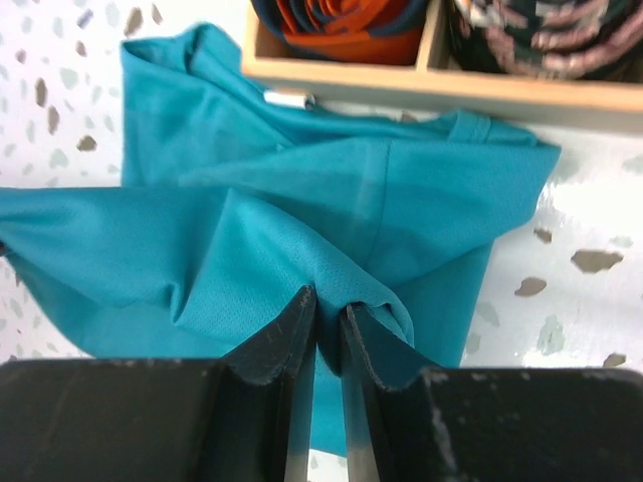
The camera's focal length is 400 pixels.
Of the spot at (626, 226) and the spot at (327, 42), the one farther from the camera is the spot at (626, 226).
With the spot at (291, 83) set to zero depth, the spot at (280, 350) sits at -90 millimeters.
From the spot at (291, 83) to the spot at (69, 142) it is 212 millimeters.
